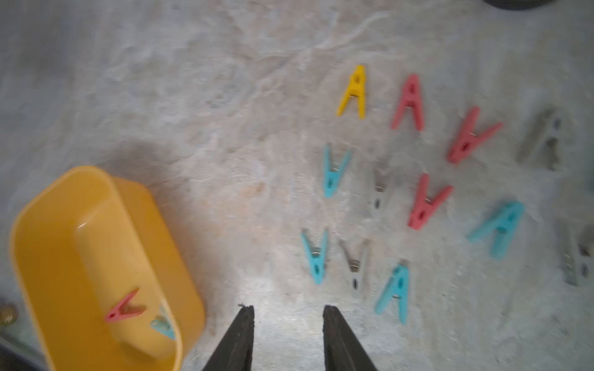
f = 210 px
Q: Which direction, right or left, takes the gripper closer to the grey peg seen at [355, 266]?
A: left
B: right
A: B: right
Q: To withdraw sideways from the red clothespin seen at [467, 142], should the gripper move to the left or to the right?
A: right
B: left
A: B: left
Q: If the gripper moves right, does it get farther from the red peg seen at [411, 101]?
A: No
B: Yes
A: A: No
